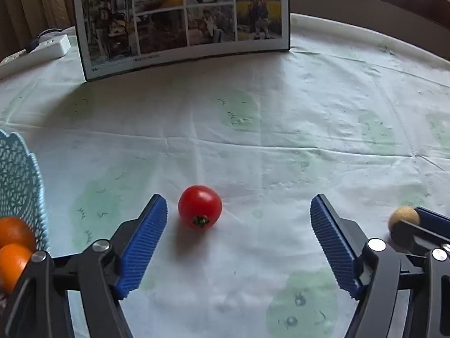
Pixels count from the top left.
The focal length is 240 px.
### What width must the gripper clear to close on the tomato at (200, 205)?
2.7 cm

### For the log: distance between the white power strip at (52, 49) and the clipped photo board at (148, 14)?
22.8 cm

